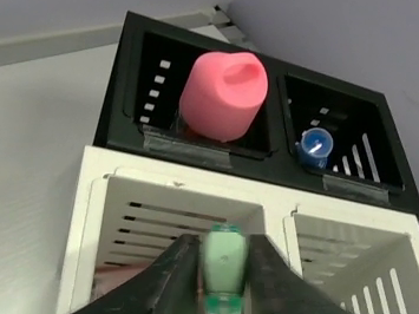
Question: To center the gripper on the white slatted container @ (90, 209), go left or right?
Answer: left

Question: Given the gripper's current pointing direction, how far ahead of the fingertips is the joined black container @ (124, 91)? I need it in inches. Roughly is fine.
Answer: 4 inches

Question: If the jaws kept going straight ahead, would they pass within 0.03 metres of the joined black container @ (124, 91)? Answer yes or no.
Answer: no

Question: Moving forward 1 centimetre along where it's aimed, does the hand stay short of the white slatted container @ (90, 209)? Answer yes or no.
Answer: yes

